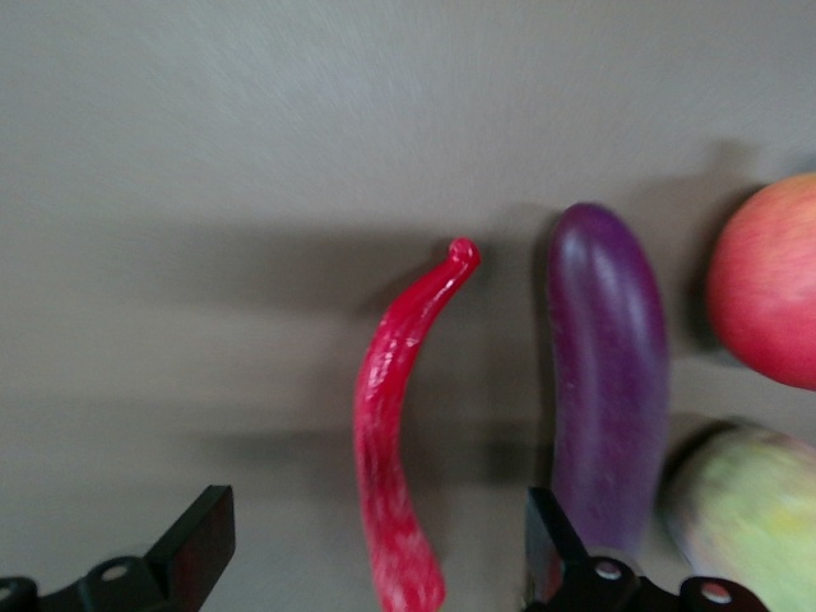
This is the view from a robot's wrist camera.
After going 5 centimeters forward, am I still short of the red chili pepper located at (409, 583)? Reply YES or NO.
NO
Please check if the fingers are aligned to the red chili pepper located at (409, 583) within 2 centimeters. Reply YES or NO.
NO
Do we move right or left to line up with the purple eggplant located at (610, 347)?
Right
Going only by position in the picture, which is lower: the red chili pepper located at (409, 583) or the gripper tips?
The red chili pepper located at (409, 583)
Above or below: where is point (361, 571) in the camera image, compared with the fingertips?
Below
